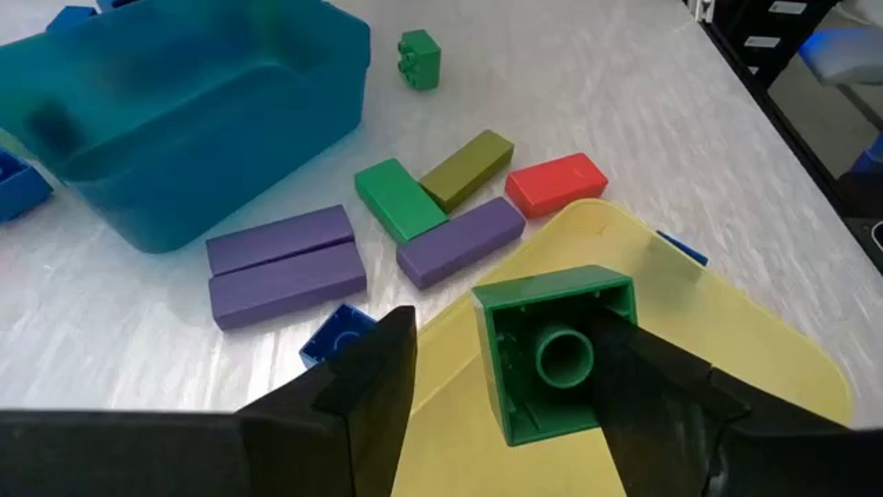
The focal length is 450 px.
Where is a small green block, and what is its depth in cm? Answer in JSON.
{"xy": [451, 181], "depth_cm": 27.8}
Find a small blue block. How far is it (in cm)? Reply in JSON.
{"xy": [348, 323], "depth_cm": 20.9}
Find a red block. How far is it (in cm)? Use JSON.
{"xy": [562, 180], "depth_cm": 28.5}
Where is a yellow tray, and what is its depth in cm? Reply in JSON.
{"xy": [458, 461], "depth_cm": 19.6}
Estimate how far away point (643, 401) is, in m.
0.075
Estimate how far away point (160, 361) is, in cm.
21.2
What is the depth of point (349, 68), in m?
0.272
